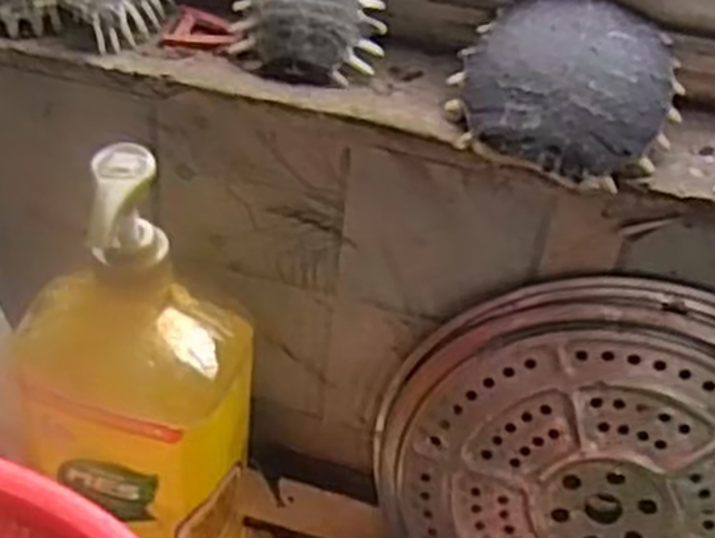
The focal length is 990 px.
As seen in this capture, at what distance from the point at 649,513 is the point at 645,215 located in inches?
6.75

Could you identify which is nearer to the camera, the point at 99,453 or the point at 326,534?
the point at 99,453

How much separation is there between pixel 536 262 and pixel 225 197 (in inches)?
6.35

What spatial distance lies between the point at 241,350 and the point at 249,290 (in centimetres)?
6.6

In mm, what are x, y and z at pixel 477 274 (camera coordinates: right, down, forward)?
(60, 3, 501)

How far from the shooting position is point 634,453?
1.691 ft

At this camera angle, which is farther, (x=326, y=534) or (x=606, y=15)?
(x=326, y=534)

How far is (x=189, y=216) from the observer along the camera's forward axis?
1.710 feet

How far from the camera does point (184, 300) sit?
48.1 centimetres

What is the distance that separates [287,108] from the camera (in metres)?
0.47

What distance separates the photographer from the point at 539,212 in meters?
0.47

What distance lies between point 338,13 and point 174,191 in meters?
0.12

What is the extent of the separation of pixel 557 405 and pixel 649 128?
151 millimetres

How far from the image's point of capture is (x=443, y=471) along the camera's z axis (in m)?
0.55

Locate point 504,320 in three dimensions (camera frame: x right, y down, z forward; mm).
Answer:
(74, 26, 506)

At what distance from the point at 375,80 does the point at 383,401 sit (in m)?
0.18

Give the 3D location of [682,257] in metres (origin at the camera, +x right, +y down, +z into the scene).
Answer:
(0.150, -0.005, 0.461)

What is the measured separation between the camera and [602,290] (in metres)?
0.48

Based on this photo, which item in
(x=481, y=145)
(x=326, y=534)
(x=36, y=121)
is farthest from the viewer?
(x=326, y=534)

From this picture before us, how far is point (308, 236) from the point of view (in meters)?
0.52

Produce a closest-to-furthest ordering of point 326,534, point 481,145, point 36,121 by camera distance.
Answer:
point 481,145
point 36,121
point 326,534

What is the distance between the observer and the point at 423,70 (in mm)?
493

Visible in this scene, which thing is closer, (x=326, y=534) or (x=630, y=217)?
(x=630, y=217)
